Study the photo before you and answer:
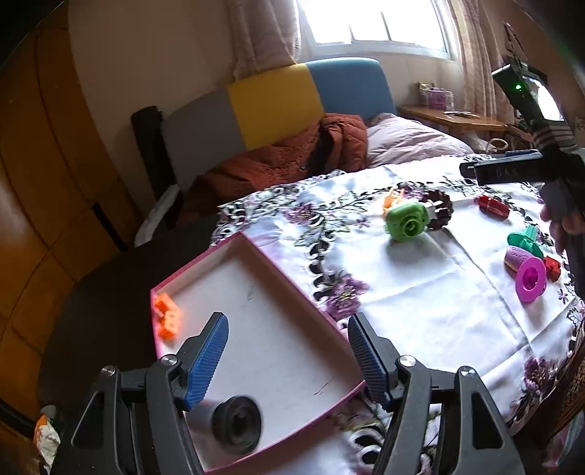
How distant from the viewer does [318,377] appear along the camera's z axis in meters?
0.19

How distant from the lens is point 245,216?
462 mm

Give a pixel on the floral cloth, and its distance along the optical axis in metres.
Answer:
[421,292], 0.231 metres

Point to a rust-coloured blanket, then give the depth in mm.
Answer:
[285, 157], 748 mm

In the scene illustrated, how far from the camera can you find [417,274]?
0.824 feet

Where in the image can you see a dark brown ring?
(443, 210)

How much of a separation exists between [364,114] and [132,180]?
56.16 inches

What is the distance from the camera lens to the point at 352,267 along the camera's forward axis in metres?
0.29

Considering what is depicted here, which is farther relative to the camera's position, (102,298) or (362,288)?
(102,298)

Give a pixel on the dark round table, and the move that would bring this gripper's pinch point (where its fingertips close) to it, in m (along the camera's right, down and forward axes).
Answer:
[102,292], offset (-0.497, 0.066, 0.318)

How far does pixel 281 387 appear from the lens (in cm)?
19.7

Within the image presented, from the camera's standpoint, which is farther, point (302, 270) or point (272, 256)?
point (272, 256)

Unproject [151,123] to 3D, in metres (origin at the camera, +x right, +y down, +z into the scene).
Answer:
(-0.712, -0.692, 0.871)

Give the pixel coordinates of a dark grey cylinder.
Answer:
[234,424]

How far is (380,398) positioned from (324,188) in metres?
0.45

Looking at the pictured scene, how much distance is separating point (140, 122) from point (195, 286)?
1.09m

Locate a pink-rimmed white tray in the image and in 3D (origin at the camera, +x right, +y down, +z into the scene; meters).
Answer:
(256, 252), at (-0.047, -0.005, 0.339)

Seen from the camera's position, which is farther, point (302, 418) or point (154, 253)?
point (154, 253)

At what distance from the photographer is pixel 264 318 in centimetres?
26.5

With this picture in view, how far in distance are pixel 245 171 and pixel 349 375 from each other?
73.4 cm

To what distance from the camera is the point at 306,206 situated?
0.43 meters

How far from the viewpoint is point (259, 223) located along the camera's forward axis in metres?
0.43

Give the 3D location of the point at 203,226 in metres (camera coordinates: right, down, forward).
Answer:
(-0.197, -0.067, 0.500)
